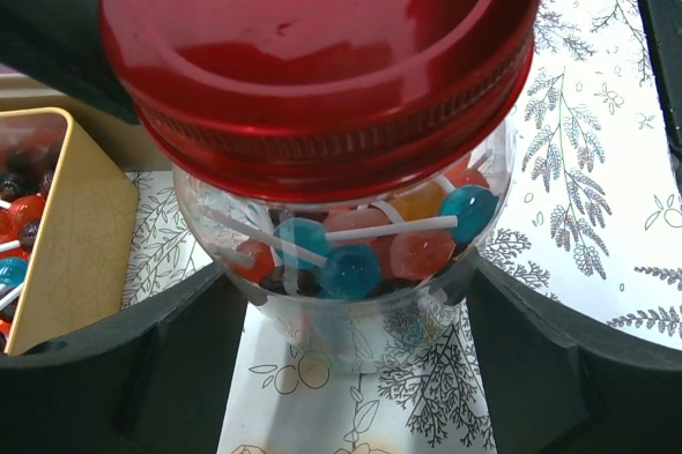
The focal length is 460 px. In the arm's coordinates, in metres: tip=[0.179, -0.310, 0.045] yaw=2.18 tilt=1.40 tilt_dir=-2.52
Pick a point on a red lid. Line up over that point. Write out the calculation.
Red lid: at (306, 65)
Spot straight below the gripper: (356, 263)
Error right in the image ≈ 0.000 m
Error up in the image ≈ -0.019 m, ignoring height (the point only appears above the landing spot because of the viewpoint)
Image right, in the arm's axes = (cos(yaw), sin(yaw)) = (cos(2.18), sin(2.18)) = (-0.572, 0.820)
Image up, in the arm's axes = (-sin(yaw), cos(yaw)) = (-0.820, -0.572)
Move = error right · image right + error up · image up = 0.000 · (-0.572, 0.820) + (-0.019) · (-0.820, -0.572) = (0.016, 0.011) m
New position = tip + move = (0.179, -0.310) + (0.016, 0.011) = (0.195, -0.299) m
Length of the move = √(0.016² + 0.011²) = 0.019 m
Lined up before moving (within 0.02 m)? 0.019 < 0.02, so yes
